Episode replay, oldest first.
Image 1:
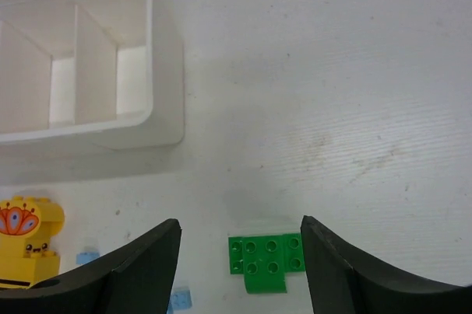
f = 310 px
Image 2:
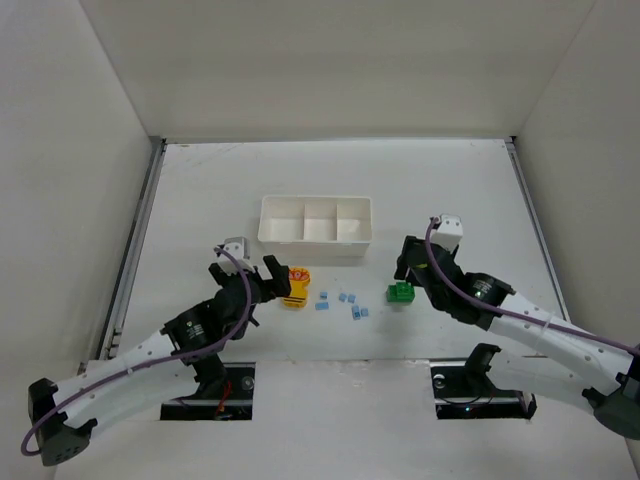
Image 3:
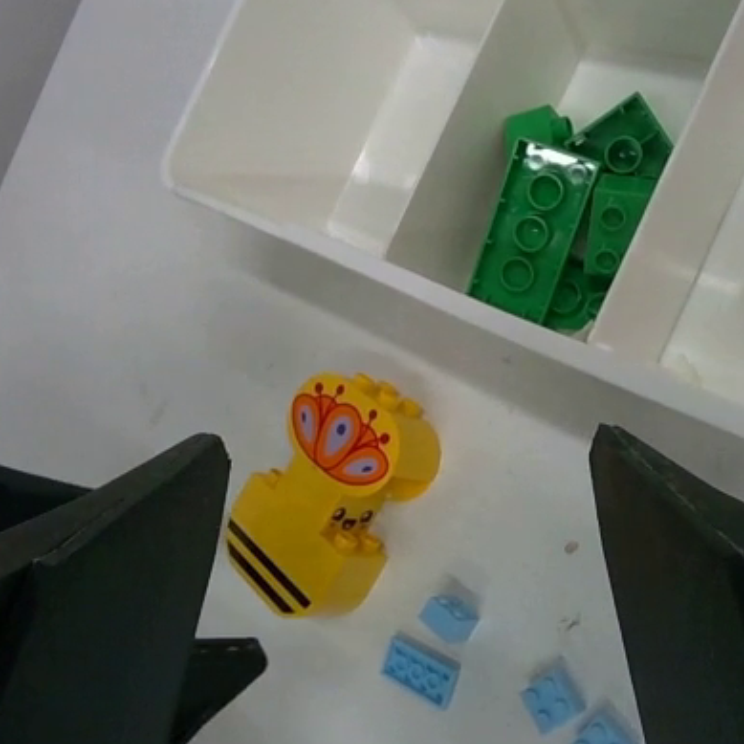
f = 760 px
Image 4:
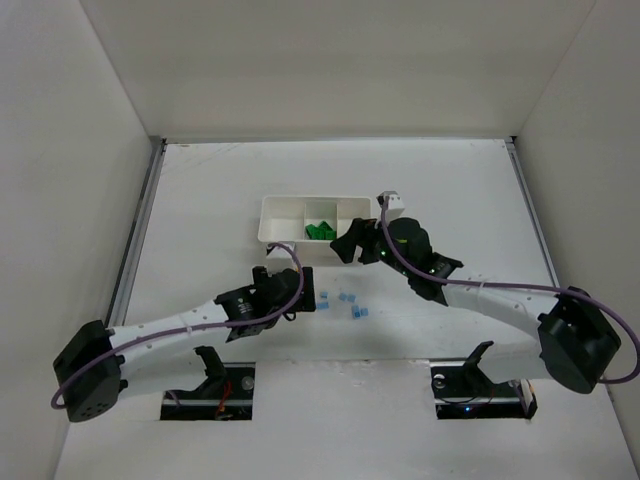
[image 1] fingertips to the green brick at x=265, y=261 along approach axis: 2.5 centimetres
